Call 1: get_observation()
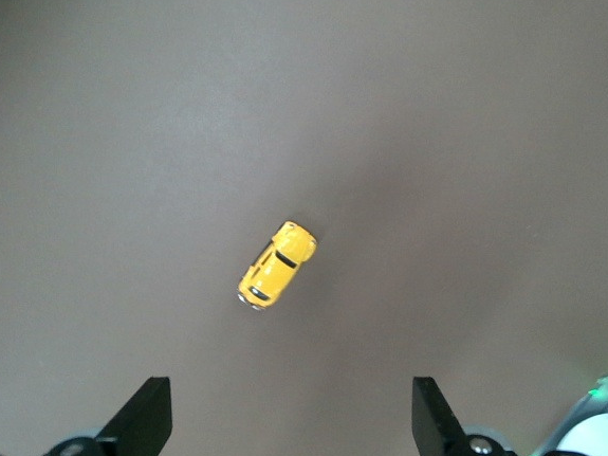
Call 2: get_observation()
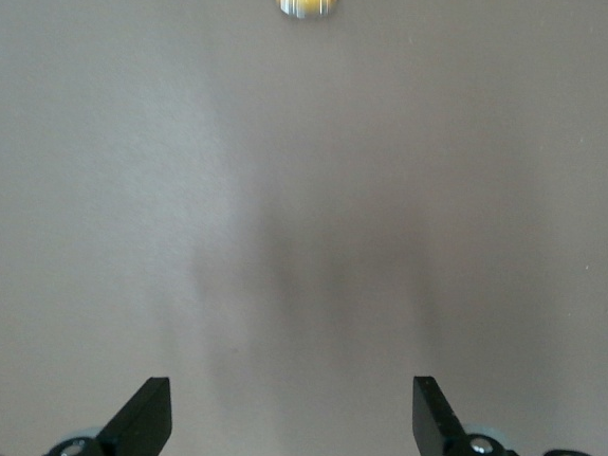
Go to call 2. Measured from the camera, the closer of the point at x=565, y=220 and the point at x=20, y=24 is the point at x=20, y=24.
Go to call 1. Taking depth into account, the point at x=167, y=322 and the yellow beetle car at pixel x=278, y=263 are 6 inches apart.
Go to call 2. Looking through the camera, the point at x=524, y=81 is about 12 inches away.
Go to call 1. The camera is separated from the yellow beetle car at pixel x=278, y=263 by 18 inches.
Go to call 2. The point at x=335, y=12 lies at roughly 11 inches from the camera.
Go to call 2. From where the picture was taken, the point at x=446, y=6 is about 11 inches away.
